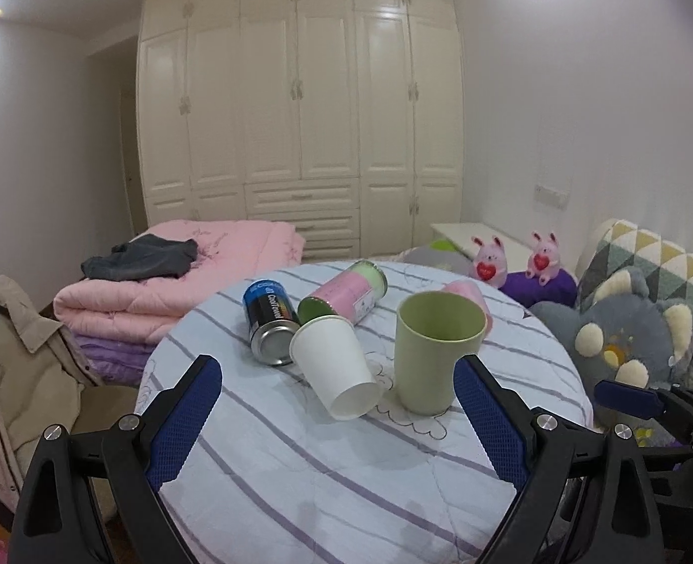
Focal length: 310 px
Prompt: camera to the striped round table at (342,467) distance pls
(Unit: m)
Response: 0.216 meters

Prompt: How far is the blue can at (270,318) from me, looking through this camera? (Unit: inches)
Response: 12.7 inches

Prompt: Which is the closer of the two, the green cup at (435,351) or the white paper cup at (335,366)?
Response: the green cup

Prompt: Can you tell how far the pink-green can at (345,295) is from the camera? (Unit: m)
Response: 0.376 meters

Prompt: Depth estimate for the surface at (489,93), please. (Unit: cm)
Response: 150.1 centimeters

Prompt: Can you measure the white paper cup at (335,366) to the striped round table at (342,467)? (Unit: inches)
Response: 3.5 inches

